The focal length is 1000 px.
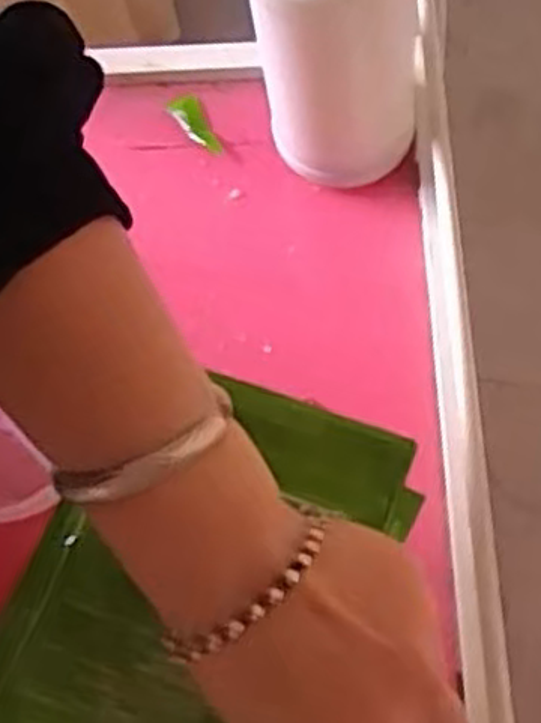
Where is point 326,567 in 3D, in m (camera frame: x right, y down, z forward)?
(0.021, 0.069, 0.369)

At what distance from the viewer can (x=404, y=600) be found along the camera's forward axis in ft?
1.21

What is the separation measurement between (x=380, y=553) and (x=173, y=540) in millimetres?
78

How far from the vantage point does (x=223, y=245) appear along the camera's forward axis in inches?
24.39

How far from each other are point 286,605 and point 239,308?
0.904 ft

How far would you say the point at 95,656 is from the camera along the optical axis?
1.345 ft

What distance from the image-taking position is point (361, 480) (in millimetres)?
414

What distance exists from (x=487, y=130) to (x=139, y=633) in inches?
48.30

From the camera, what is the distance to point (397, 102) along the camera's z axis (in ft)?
1.74

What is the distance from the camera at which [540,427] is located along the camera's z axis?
1.27 m

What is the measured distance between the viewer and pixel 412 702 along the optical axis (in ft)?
1.16

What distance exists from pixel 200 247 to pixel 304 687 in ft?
1.06

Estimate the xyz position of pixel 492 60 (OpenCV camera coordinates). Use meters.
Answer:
(0.350, -0.475, 1.516)

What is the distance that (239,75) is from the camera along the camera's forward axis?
2.121 ft

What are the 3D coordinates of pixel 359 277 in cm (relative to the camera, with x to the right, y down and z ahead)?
(5.3, -5.0, 59.9)

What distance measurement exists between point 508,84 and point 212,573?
1.31 metres

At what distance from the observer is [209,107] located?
0.65 meters
